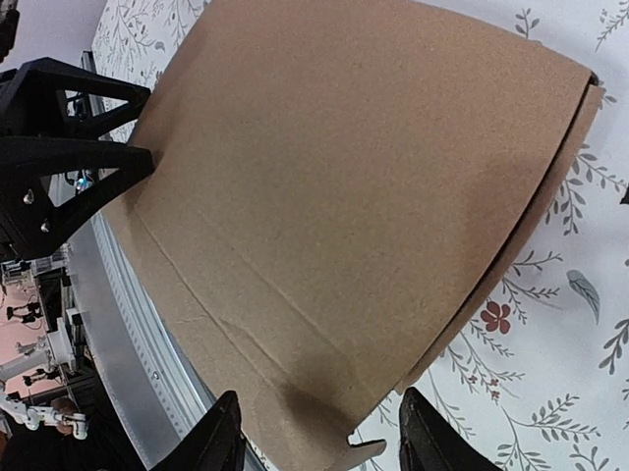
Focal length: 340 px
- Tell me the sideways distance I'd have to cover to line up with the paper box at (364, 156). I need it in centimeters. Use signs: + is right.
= +1.2
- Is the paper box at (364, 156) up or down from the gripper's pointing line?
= up
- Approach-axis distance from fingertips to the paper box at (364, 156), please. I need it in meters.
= 0.025
